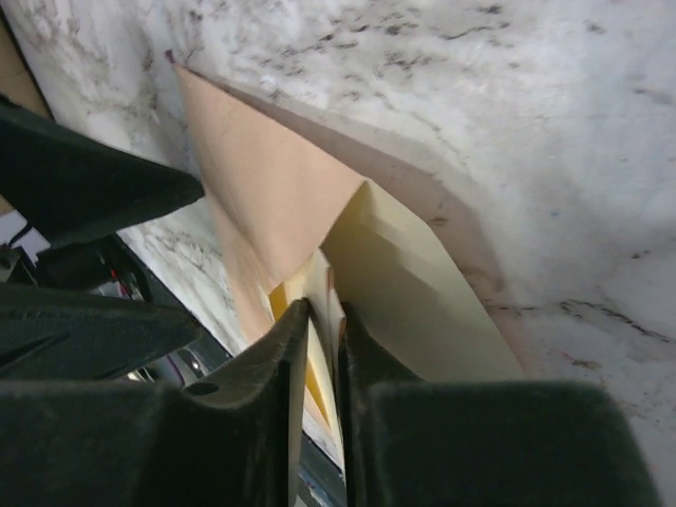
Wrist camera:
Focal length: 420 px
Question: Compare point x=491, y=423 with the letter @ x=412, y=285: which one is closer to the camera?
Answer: point x=491, y=423

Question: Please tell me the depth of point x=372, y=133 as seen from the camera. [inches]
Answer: 4.0

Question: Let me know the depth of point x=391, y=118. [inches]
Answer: 3.8

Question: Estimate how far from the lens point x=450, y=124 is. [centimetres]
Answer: 8.5

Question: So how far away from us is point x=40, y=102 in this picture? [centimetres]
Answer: 35.3

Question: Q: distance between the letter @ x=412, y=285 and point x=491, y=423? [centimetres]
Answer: 8.1

